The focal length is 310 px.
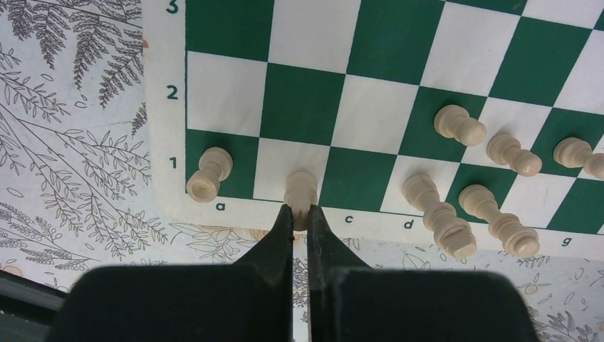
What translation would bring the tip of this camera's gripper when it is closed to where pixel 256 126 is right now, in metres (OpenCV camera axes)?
(-0.024, -0.042, 0.006)

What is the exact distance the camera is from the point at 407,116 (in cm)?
15.7

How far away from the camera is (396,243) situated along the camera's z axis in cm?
19.6

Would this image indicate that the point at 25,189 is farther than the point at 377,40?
Yes

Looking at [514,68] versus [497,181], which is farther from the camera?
[497,181]

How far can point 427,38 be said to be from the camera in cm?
14.1

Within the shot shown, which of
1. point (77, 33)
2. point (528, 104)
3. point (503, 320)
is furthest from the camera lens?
point (528, 104)

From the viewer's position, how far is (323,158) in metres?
0.165

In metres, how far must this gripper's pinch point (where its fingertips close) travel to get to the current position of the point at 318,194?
0.028

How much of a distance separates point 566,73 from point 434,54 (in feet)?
0.228

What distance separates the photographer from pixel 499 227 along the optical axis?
15.1 centimetres

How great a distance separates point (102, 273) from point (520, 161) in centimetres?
17.0

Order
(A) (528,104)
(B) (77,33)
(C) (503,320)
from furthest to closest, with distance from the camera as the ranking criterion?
1. (A) (528,104)
2. (B) (77,33)
3. (C) (503,320)

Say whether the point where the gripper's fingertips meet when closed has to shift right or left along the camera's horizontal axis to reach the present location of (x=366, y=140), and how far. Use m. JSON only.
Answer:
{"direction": "right", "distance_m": 0.033}

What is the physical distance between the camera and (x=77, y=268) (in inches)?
7.52

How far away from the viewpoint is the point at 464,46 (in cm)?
14.3

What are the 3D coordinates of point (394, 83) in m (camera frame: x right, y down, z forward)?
(0.044, -0.044, 0.149)

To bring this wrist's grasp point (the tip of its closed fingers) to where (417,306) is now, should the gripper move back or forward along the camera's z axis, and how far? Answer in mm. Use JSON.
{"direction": "back", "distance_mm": 119}

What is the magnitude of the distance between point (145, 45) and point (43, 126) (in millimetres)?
69

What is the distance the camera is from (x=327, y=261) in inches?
3.13

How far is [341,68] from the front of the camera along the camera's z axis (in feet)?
0.476

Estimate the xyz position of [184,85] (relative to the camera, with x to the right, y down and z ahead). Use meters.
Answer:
(-0.057, -0.042, 0.145)

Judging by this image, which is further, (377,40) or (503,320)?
(377,40)

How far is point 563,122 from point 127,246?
257 mm

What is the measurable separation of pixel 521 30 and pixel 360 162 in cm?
9.6

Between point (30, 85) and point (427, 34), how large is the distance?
0.185 m

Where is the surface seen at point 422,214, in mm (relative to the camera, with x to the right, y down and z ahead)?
(70, 24, 185)
